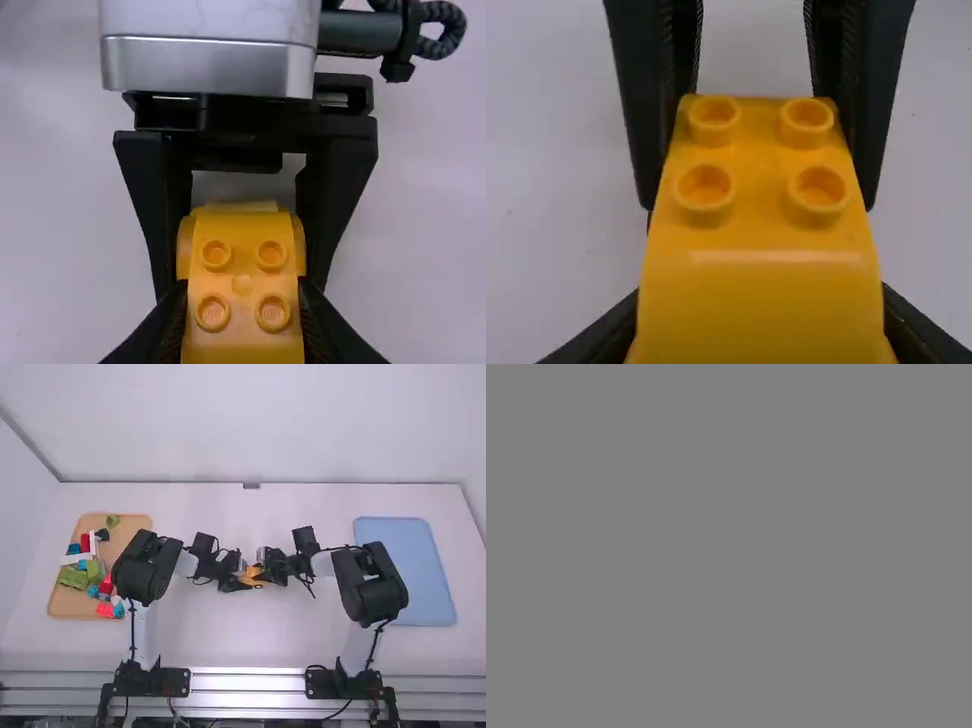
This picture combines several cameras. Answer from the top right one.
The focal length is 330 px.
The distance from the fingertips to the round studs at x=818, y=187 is 2.0 inches.
